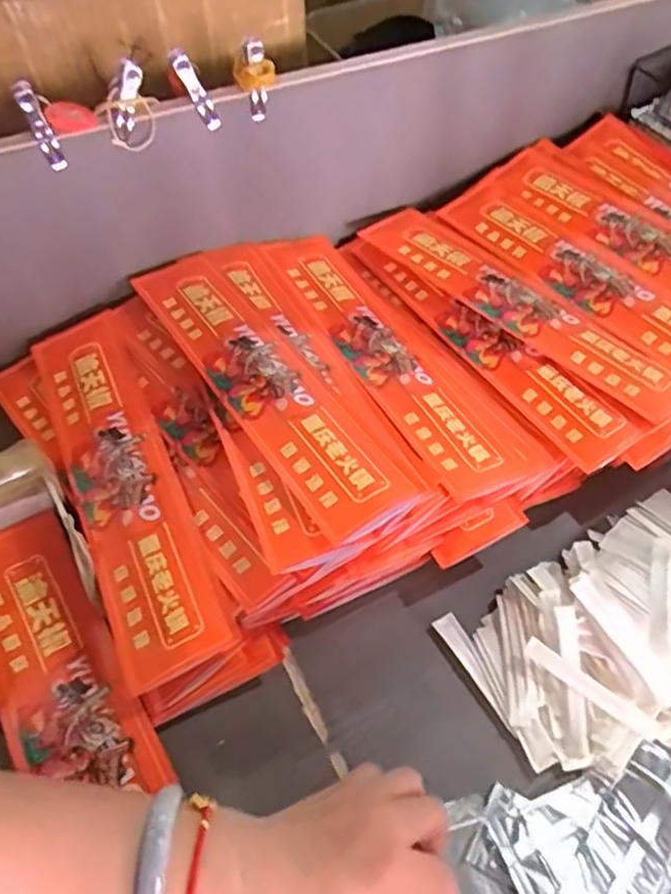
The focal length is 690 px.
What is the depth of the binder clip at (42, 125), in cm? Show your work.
Edges: (20, 79), (66, 168)
Real size ≈ 7.4 cm
Apparent size = √((66 - 20)² + (168 - 79)²) = 100 px
Depth = focal length · real size / apparent size = 690 · 7.4 / 100 = 51.1 cm
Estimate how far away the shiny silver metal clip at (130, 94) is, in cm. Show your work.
Edges: (133, 58), (118, 138)
Real size ≈ 6.2 cm
Apparent size = √((133 - 118)² + (138 - 58)²) = 81 px
Depth = focal length · real size / apparent size = 690 · 6.2 / 81 = 52.8 cm
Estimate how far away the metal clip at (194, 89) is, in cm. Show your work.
Edges: (172, 50), (217, 129)
Real size ≈ 7.2 cm
Apparent size = √((217 - 172)² + (129 - 50)²) = 91 px
Depth = focal length · real size / apparent size = 690 · 7.2 / 91 = 54.6 cm
